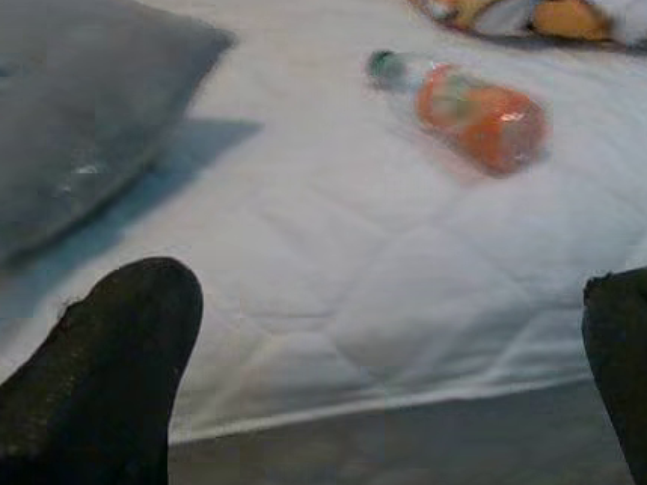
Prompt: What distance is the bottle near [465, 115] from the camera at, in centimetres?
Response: 47.6

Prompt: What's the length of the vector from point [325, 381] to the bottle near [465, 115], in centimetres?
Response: 22.6

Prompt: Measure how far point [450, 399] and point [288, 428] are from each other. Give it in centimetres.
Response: 11.5

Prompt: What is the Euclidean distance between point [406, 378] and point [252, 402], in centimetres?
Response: 10.6

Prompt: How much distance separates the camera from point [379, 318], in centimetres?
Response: 42.8

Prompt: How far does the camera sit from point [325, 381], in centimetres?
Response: 42.6

